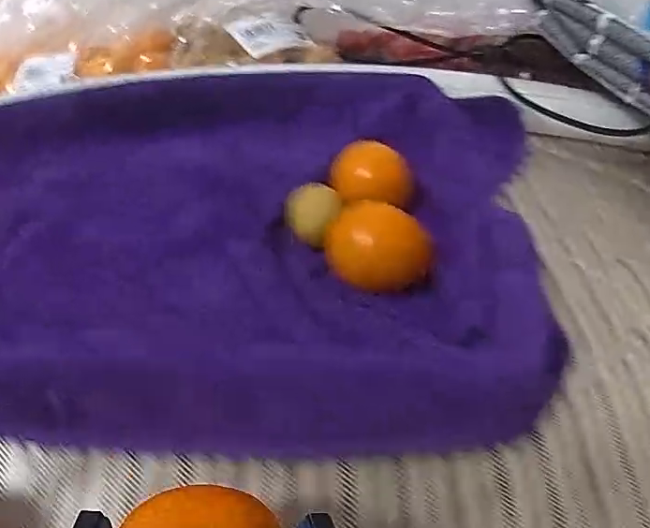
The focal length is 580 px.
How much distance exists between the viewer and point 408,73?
301 mm

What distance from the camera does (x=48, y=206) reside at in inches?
10.25

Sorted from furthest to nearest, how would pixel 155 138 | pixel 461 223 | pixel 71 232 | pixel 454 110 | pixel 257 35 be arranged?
pixel 257 35, pixel 155 138, pixel 454 110, pixel 71 232, pixel 461 223

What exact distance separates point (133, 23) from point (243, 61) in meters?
0.108

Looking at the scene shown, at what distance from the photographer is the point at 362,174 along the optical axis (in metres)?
0.228

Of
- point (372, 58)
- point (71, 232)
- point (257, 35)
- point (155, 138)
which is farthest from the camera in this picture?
point (372, 58)

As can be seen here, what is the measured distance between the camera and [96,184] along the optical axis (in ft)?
0.899

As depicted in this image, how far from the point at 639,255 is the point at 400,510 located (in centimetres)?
18.2

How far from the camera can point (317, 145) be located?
285 mm

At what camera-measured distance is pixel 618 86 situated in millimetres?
307

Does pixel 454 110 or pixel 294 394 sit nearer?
pixel 294 394

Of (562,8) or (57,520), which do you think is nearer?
(57,520)

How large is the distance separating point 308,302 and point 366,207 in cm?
3.9

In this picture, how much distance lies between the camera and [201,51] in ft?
1.177

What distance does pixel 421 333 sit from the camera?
189mm

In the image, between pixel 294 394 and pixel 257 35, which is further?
pixel 257 35

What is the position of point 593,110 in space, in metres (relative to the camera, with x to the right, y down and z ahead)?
(0.167, -0.100, 0.321)

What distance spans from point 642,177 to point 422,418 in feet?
0.833

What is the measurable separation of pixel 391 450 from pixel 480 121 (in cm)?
19.8

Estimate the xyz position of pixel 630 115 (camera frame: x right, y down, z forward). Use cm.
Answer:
(19.3, -9.9, 31.8)

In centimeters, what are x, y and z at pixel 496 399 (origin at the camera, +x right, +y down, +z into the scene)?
(4.8, 3.4, 14.9)

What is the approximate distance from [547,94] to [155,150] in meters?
0.231

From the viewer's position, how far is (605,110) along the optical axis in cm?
32.1
